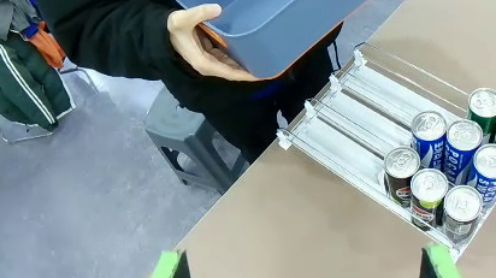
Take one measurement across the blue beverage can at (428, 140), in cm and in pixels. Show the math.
True size: about 4.3 cm
Edge pixels: (414, 140), (444, 140)
Size in the image = 444 - 414 = 30 px
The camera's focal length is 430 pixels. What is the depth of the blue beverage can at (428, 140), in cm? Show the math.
Distance from the camera = focal length * true size / size in the image = 430 * 4.3 / 30 = 61.6 cm
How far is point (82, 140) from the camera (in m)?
2.130
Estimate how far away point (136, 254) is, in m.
1.708
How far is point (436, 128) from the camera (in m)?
0.594
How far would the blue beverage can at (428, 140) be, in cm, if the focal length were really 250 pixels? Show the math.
Distance from the camera = focal length * true size / size in the image = 250 * 4.3 / 30 = 35.8 cm
